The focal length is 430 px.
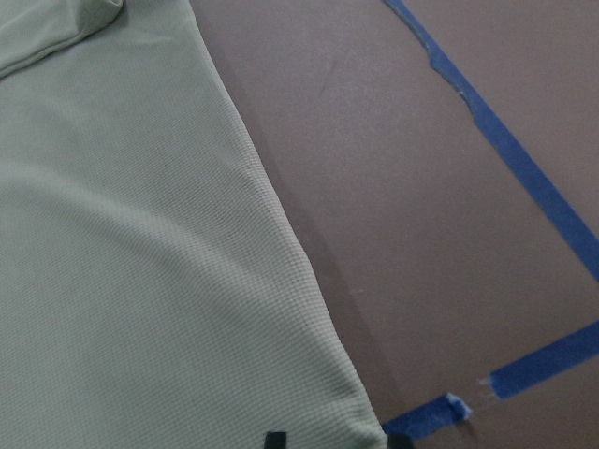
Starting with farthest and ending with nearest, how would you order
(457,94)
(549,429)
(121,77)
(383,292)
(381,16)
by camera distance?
(121,77), (381,16), (457,94), (383,292), (549,429)

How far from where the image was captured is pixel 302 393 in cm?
17.3

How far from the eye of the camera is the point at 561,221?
17.4cm

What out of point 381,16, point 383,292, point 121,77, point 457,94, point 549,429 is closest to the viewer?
point 549,429

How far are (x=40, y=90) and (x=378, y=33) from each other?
0.232 meters

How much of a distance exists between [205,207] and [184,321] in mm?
58

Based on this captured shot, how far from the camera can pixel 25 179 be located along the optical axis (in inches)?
10.63

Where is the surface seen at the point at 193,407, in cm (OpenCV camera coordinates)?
(-4.7, 8.0, 18.8)

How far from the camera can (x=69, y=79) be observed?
0.295m

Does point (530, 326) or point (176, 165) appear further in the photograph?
point (176, 165)

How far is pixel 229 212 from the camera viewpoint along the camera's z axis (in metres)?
0.216

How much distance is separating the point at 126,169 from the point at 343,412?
0.584 ft

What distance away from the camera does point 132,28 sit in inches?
11.61

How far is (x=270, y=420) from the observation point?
17.4 centimetres

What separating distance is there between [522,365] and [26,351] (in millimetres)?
234

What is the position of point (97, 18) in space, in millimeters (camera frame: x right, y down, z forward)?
(-139, -141, 296)

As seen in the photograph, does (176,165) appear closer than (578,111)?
No

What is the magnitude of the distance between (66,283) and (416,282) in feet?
0.596

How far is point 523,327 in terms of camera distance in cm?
16.4

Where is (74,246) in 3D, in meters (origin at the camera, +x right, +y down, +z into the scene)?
(-0.125, 0.013, 0.240)

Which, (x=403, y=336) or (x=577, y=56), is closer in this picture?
(x=403, y=336)

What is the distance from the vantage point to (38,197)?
0.854 ft

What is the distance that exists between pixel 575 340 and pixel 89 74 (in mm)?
312
